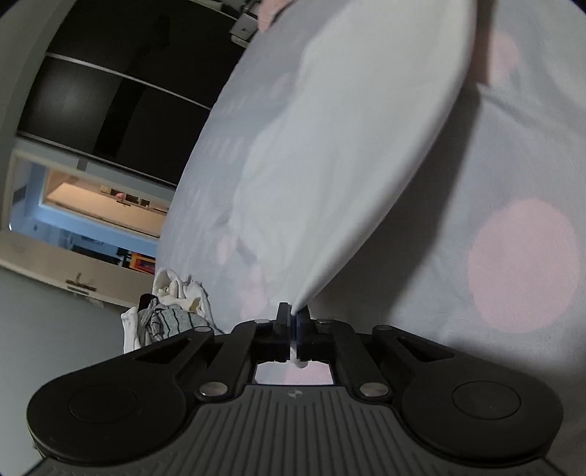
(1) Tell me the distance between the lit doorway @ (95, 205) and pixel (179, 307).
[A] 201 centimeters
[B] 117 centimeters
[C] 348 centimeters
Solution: [C]
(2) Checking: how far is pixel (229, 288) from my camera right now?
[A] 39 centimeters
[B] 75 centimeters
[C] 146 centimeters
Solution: [A]
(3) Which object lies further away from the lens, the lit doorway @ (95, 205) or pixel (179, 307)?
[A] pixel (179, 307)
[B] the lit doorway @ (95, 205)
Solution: [B]
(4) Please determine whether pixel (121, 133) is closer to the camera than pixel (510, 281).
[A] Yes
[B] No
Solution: [B]
